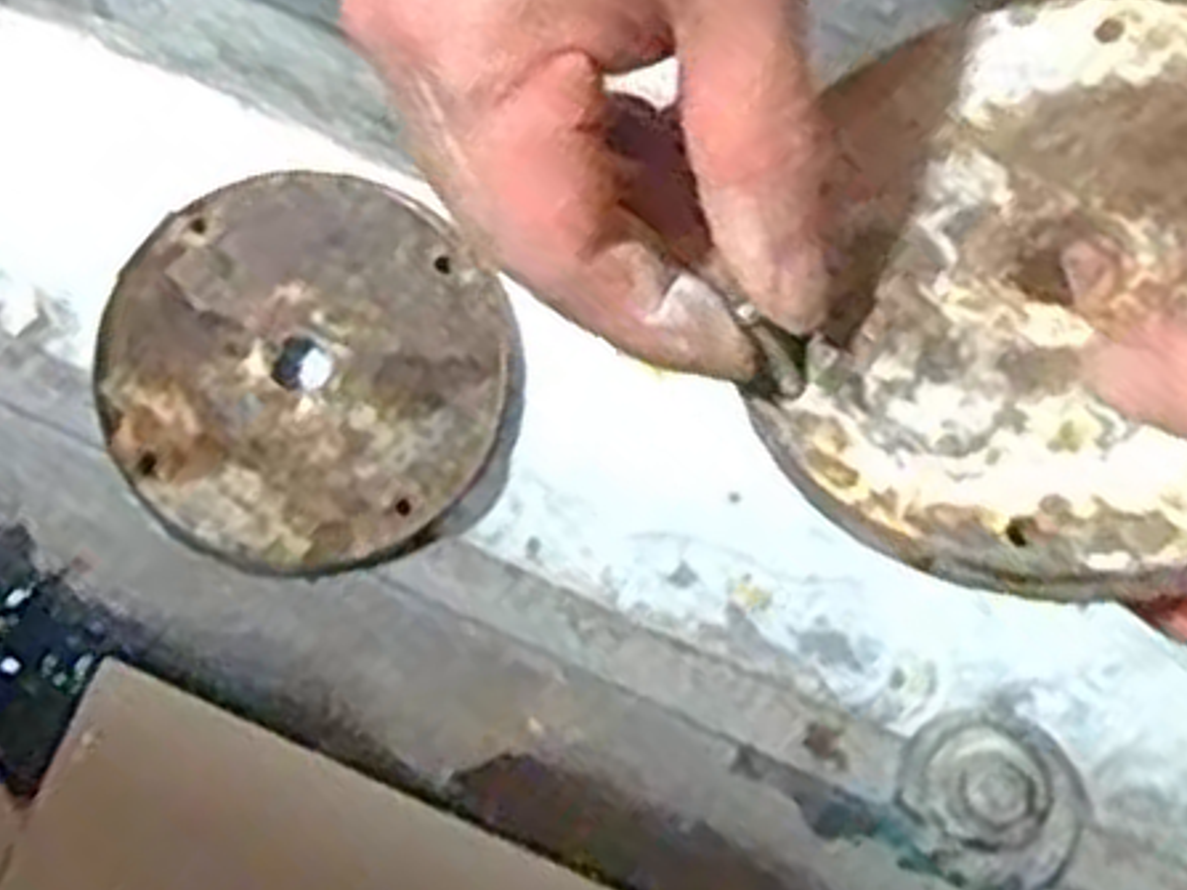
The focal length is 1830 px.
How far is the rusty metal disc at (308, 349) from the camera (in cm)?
55.5
